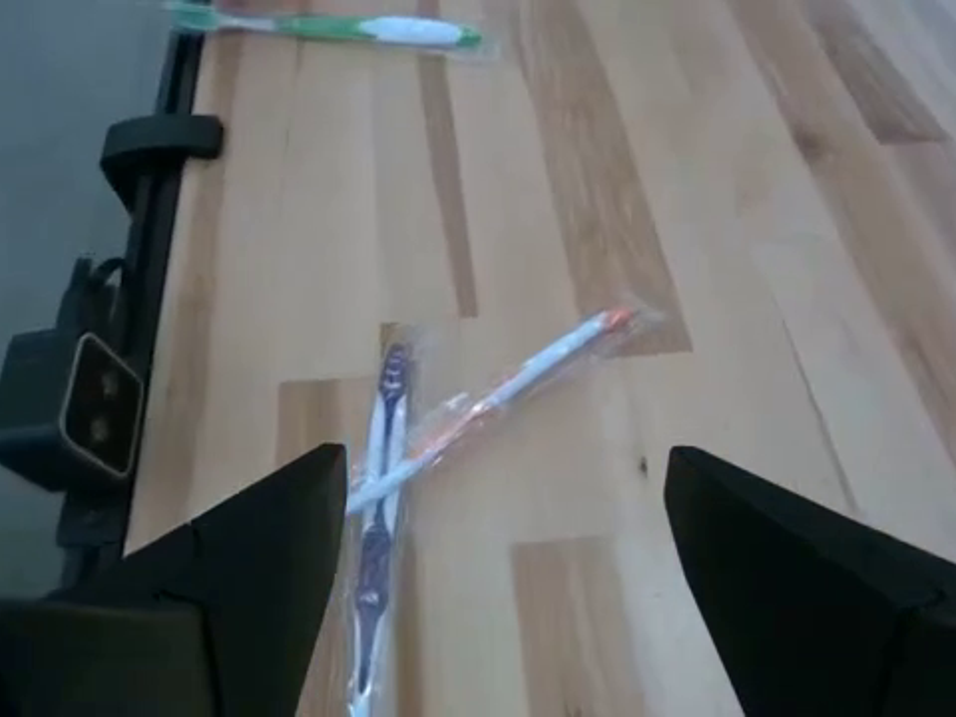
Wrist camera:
horizontal and vertical fingertip correction for the toothbrush seen at (351, 30):
left 6.8 cm and up 10.5 cm
the toothbrush seen at (351, 30) distance from lens:
38.3 cm
